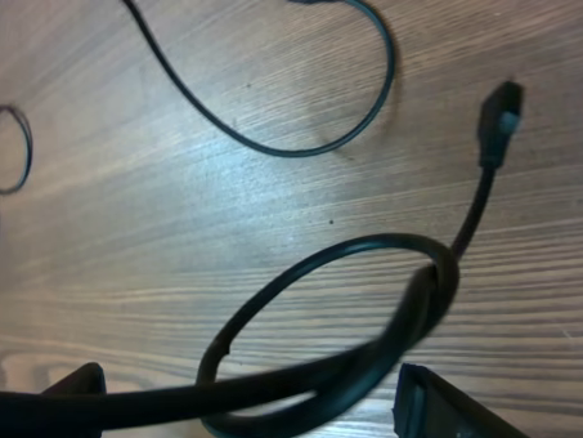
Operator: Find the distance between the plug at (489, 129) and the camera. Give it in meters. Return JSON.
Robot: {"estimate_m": 0.274}
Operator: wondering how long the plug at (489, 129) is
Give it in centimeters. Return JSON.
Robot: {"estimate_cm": 5.6}
